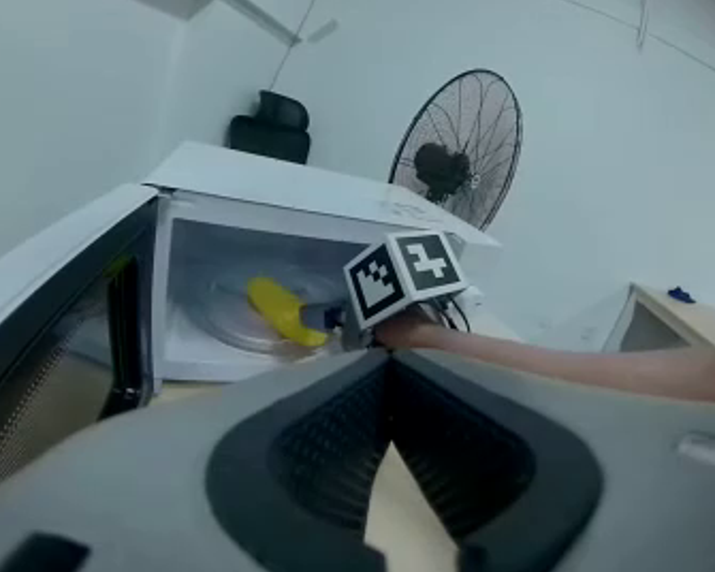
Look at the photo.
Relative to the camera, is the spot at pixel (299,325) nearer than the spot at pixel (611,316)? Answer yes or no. yes
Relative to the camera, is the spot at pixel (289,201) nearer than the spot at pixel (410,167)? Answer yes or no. yes
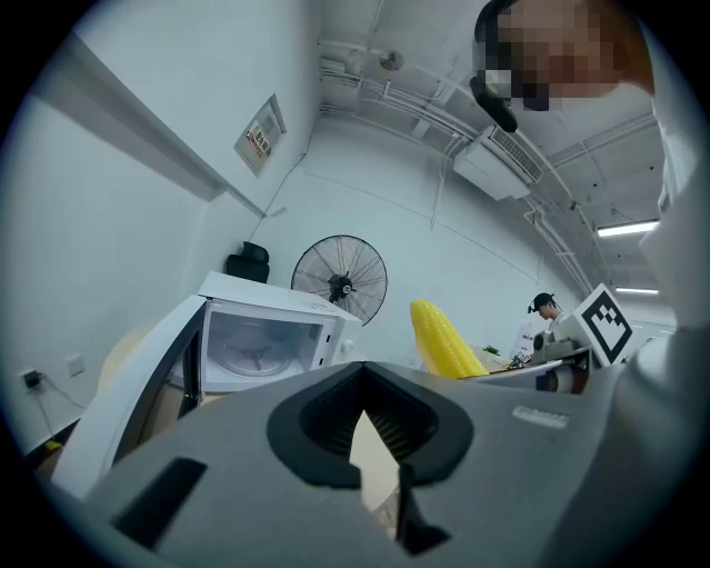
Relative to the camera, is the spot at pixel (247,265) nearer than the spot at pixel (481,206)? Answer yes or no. yes
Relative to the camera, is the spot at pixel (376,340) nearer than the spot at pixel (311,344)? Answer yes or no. no
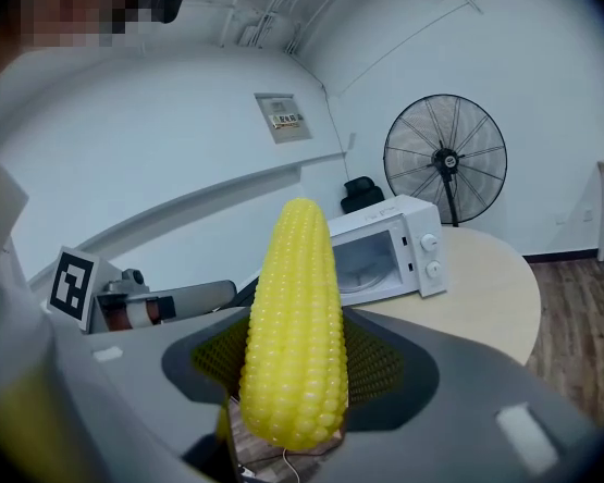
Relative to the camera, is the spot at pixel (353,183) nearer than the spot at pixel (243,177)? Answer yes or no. no
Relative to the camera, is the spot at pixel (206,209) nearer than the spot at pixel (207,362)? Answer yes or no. no
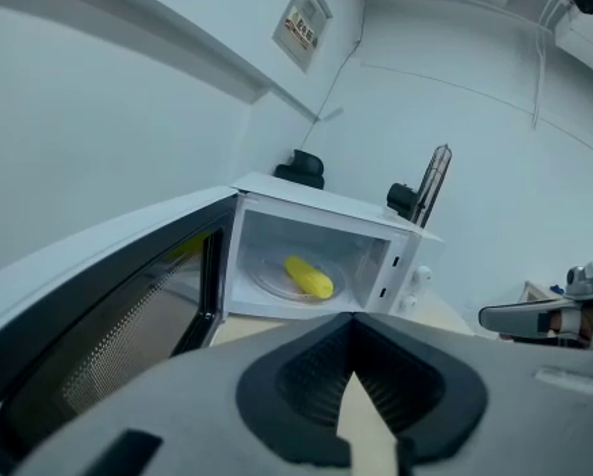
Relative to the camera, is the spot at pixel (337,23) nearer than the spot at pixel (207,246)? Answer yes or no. no
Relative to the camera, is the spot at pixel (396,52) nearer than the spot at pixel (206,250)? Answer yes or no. no
